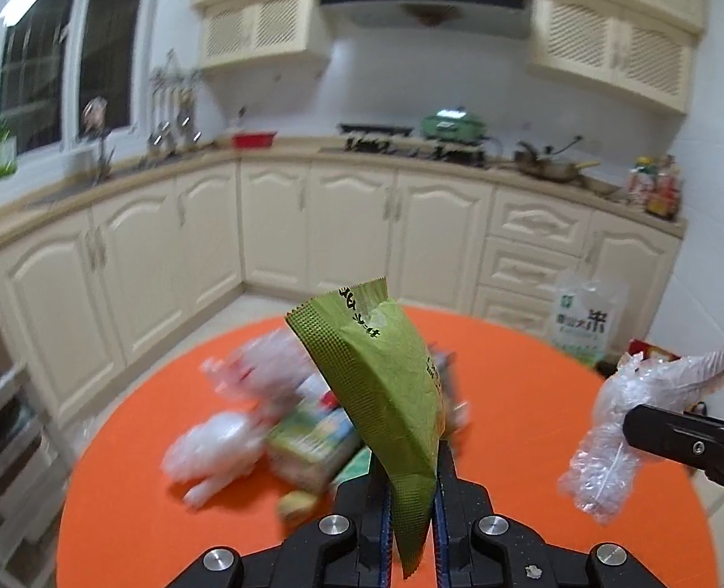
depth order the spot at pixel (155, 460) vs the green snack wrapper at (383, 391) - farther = The spot at pixel (155, 460)
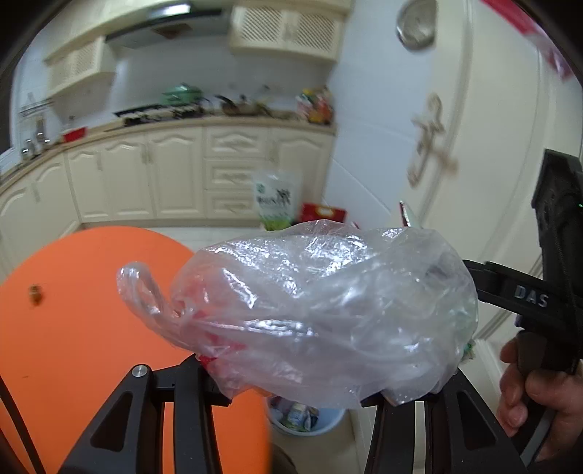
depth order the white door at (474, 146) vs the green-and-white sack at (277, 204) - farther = The green-and-white sack
